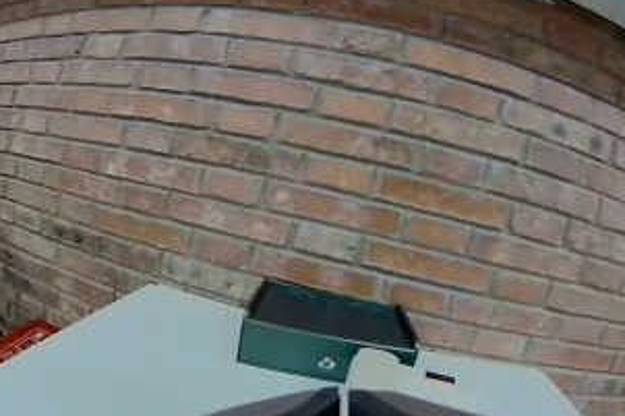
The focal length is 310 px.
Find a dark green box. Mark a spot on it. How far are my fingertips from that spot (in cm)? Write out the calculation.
Where the fingertips would meet: pixel (364, 380), depth ≈ 11.0 cm
Dark green box: pixel (299, 330), depth ≈ 40.7 cm
Forward = object depth - fingertip depth = 40.7 - 11.0 = 29.7 cm
Right of the fingertips ≈ -6.7 cm
Down from the fingertips ≈ 7.3 cm
Straight-line distance = √(forward² + right² + down²) = √(29.7² + (-6.7)² + 7.3²) = 31.3 cm
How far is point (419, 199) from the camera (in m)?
0.517
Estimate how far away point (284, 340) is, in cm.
40.4
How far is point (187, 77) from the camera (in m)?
0.506
